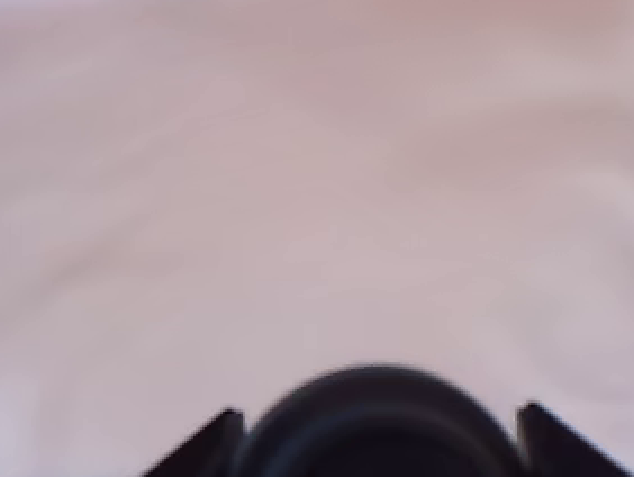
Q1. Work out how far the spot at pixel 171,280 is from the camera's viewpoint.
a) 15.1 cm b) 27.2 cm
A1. b) 27.2 cm

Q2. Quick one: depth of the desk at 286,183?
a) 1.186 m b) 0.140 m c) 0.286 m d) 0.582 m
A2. c) 0.286 m

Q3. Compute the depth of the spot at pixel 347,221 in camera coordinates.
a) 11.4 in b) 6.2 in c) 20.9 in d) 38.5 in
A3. a) 11.4 in

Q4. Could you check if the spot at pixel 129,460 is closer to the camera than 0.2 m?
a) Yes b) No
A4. b) No

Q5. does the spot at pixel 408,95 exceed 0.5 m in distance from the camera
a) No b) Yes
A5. a) No

